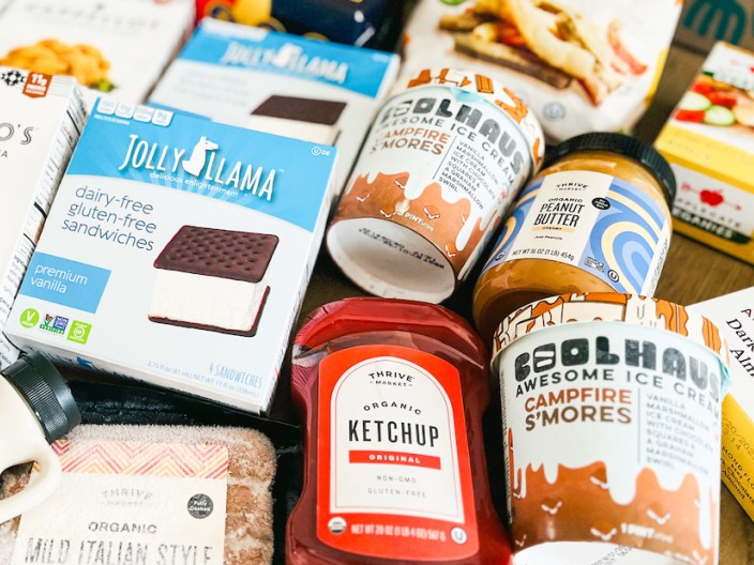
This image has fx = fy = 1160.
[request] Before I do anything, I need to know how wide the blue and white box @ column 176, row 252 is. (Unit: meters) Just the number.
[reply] 0.174
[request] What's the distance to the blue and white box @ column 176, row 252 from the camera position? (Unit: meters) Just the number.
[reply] 0.611
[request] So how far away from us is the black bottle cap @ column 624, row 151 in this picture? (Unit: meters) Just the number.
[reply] 0.633
